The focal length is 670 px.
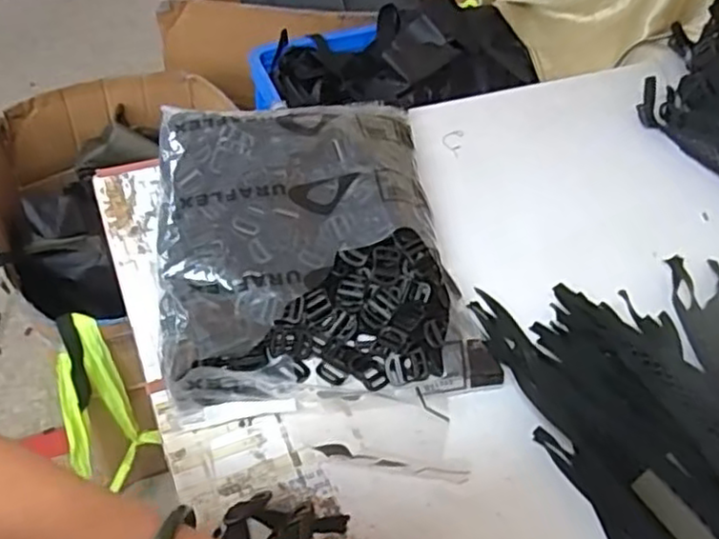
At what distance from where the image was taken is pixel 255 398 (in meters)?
0.525

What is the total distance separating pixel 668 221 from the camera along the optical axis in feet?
2.393

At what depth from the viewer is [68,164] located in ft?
3.963

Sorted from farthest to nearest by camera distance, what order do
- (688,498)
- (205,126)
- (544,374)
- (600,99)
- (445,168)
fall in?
(600,99), (445,168), (205,126), (544,374), (688,498)

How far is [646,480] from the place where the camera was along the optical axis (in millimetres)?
502

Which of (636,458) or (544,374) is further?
(544,374)

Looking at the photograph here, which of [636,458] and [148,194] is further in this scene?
[148,194]

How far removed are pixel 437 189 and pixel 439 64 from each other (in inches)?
17.42

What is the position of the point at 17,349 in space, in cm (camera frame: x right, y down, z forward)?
(-70.0, 16.3, 137.4)

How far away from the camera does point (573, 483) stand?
527 mm

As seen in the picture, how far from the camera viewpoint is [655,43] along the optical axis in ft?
3.101

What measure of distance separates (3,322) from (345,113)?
101.3 cm

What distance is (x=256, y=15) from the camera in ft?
3.927

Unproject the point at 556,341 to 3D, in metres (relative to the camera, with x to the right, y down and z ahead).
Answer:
(0.175, 0.064, 0.596)

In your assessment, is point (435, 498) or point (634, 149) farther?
point (634, 149)

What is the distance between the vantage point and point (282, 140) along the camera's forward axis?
0.666m

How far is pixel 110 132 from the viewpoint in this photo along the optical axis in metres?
1.155

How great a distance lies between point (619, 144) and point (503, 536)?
505 millimetres

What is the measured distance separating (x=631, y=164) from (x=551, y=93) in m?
0.146

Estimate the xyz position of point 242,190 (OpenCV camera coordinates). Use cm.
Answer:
(-10.7, -7.2, 61.3)

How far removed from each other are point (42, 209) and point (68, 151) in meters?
0.188

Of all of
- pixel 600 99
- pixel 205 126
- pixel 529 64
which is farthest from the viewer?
pixel 529 64

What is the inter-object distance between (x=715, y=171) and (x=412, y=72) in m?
0.493
